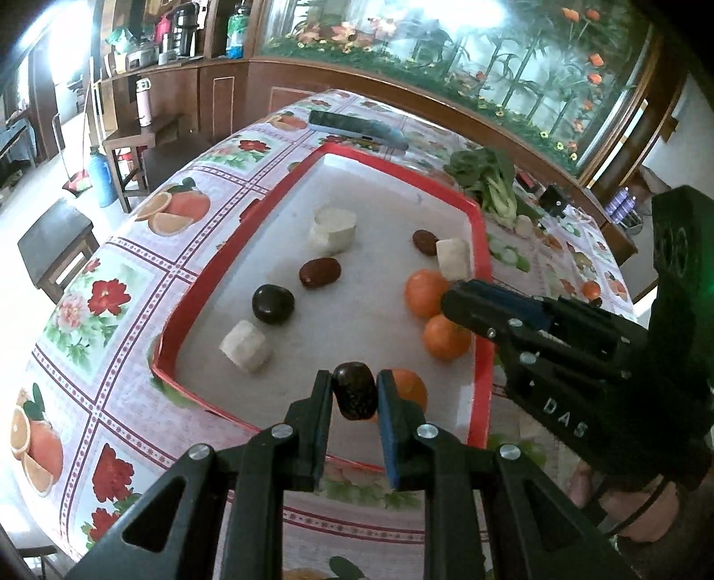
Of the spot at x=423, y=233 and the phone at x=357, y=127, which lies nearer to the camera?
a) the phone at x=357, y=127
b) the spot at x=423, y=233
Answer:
b
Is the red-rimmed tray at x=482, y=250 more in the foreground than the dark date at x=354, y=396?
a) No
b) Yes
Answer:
a
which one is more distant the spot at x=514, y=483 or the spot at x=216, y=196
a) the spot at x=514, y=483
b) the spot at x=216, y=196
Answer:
b
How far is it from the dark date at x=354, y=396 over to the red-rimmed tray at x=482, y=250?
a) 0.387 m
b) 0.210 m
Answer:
b
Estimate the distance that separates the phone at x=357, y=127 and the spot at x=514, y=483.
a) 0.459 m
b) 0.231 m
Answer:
a
